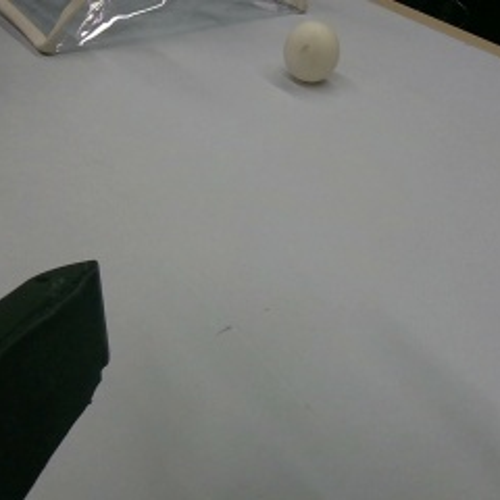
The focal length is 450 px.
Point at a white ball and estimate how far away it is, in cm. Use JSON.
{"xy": [311, 44], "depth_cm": 30.1}
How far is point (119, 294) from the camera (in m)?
0.177
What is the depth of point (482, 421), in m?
0.157
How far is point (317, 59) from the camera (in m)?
0.304
